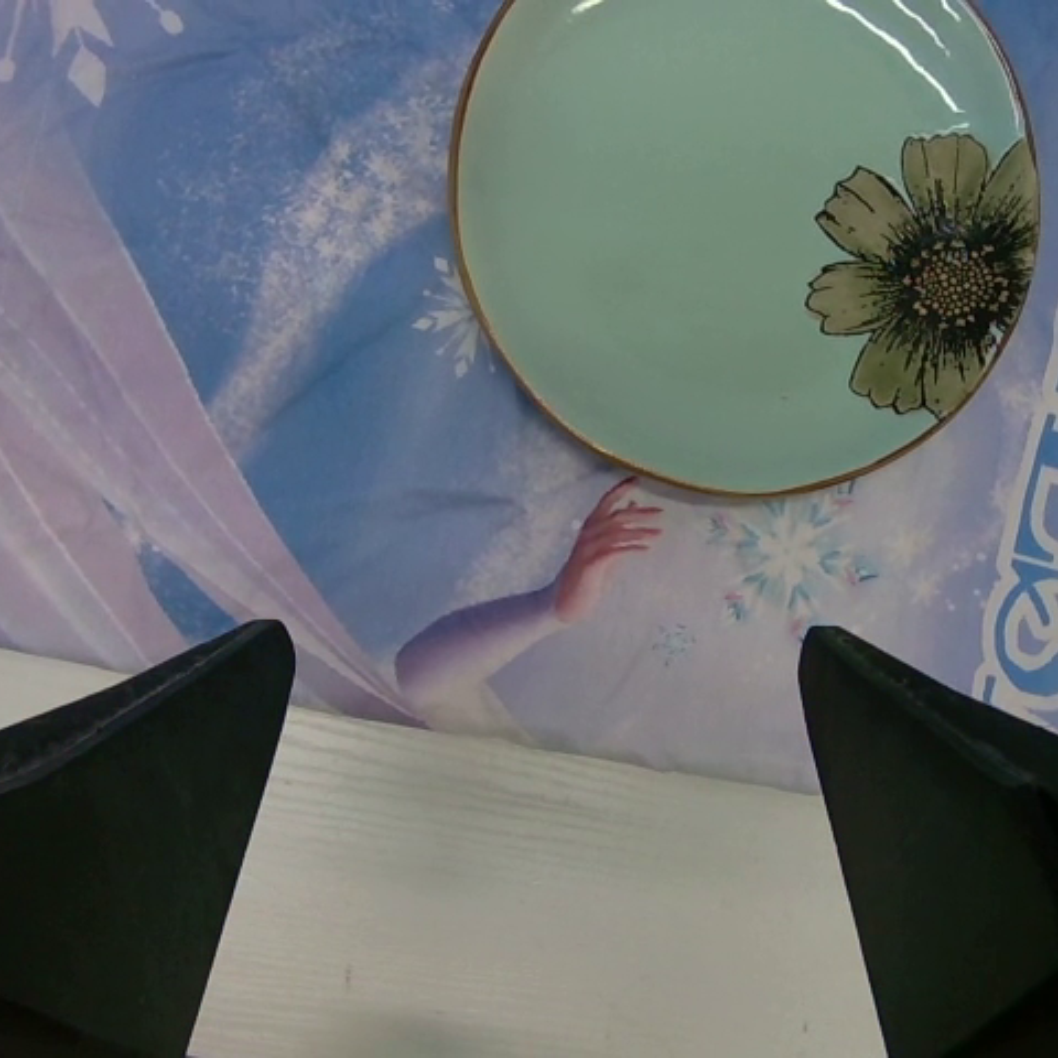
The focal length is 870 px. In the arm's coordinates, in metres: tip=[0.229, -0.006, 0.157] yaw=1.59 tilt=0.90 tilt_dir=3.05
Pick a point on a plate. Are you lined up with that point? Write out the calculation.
Plate: at (746, 219)
Spot straight below the gripper: (503, 597)
Error right in the picture ≈ 0.082 m
Error up in the picture ≈ 0.129 m
Picture right, in the arm's axes = (cos(yaw), sin(yaw)) = (cos(1.59), sin(1.59)) = (-0.019, 1.000)
Picture up, in the arm's axes = (-sin(yaw), cos(yaw)) = (-1.000, -0.019)
Move = error right × picture right + error up × picture up = 0.082 × (-0.019, 1.000) + 0.129 × (-1.000, -0.019) = (-0.131, 0.080) m
Target = tip + move = (0.229, -0.006) + (-0.131, 0.080) = (0.098, 0.074) m
Length of the move = √((-0.131)² + 0.080²) = 0.153 m
Lined up (within 0.02 m)? 0.153 ≥ 0.02, so no
